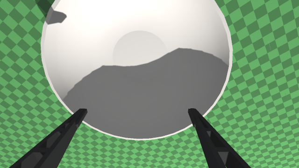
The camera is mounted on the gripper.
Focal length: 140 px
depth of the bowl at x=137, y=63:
20.1 cm.
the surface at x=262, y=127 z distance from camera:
26.7 cm.
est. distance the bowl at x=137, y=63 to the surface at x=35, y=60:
14.5 cm.
